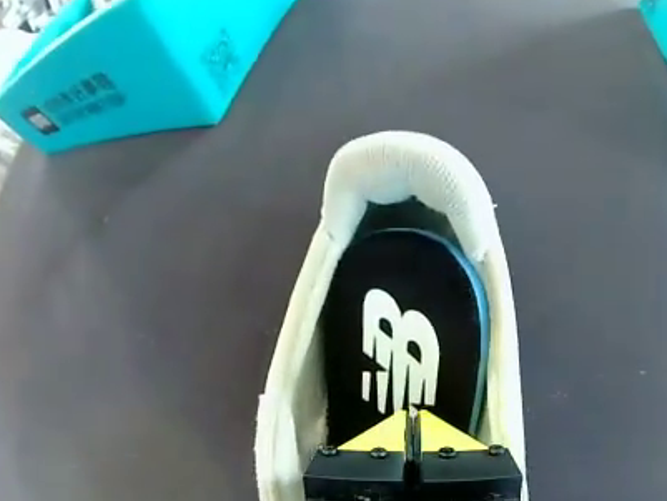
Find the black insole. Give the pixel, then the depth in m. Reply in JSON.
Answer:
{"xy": [400, 325], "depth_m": 0.102}

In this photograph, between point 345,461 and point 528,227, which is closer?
point 345,461

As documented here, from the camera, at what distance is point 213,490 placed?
0.177 metres

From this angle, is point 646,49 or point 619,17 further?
point 619,17

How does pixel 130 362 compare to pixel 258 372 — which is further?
pixel 130 362

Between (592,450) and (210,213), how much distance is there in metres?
0.288

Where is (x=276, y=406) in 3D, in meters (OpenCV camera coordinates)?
(-0.019, 0.046, 0.098)

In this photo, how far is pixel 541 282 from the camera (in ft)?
0.560

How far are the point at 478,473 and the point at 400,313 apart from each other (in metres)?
0.051

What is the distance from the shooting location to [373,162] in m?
0.086

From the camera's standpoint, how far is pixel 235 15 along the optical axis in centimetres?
23.9

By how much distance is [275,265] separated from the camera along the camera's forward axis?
0.700 feet

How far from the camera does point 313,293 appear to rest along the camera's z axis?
108mm

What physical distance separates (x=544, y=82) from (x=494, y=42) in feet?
0.198

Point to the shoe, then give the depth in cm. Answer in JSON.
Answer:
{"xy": [388, 165], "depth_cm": 8.5}

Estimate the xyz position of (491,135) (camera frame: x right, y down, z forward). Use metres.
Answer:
(0.102, -0.080, 0.210)

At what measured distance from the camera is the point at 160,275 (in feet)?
0.772

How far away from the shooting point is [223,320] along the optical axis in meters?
0.210

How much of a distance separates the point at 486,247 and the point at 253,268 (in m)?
0.160
